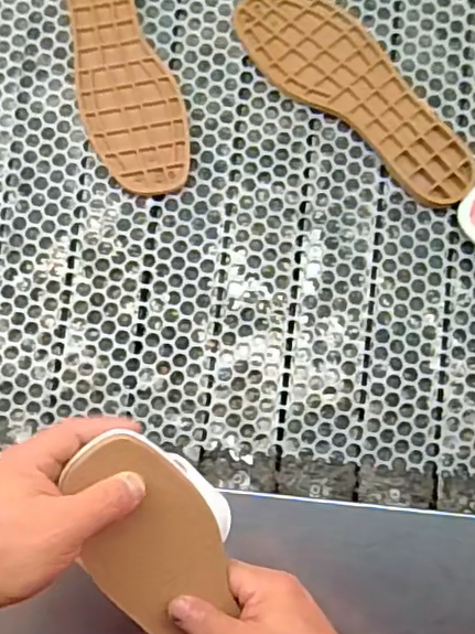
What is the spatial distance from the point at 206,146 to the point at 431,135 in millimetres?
195

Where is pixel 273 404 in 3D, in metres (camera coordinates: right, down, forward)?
(0.031, 0.075, 0.533)

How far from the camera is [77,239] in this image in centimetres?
56.0

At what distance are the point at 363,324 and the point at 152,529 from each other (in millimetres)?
267

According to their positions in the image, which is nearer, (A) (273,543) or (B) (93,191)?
(A) (273,543)

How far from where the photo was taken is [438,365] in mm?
546

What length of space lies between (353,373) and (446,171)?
7.57 inches

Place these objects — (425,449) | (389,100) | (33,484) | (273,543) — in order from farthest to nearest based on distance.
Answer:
(389,100) → (425,449) → (273,543) → (33,484)

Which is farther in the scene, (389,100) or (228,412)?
(389,100)

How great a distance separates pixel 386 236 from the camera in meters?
0.570

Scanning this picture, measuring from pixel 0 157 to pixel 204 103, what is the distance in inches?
7.39

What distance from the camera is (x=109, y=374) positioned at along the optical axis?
533 millimetres

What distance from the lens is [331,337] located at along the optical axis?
1.797 feet

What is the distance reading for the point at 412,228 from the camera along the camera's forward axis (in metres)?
0.571

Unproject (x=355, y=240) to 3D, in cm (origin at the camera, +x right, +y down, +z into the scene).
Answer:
(10.2, -6.4, 56.7)

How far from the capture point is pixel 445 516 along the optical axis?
496mm

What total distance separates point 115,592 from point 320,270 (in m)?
0.317

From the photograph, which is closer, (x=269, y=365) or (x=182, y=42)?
(x=269, y=365)

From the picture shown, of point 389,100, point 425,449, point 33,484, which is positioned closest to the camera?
point 33,484

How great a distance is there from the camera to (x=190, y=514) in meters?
0.383

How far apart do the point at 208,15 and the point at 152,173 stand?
15.6 centimetres

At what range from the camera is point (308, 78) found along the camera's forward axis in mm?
590

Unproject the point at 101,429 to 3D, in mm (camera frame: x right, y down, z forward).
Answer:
(-83, 69, 375)
